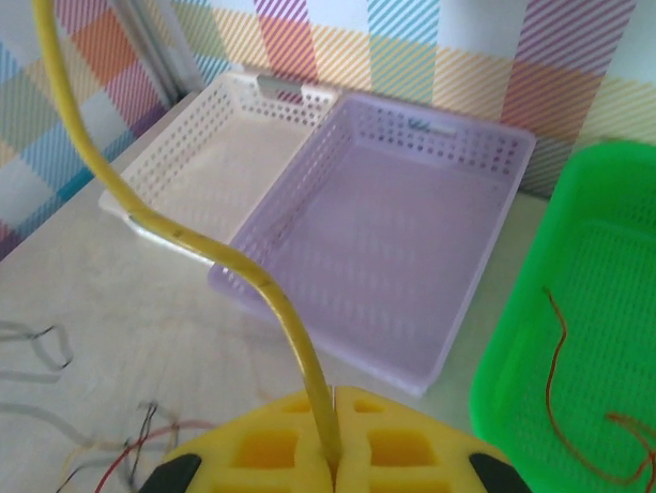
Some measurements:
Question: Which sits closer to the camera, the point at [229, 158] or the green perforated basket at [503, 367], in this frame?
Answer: The green perforated basket at [503, 367].

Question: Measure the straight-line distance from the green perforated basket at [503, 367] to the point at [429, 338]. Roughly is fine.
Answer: About 12 cm.

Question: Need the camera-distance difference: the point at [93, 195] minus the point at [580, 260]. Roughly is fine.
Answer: About 19 cm.

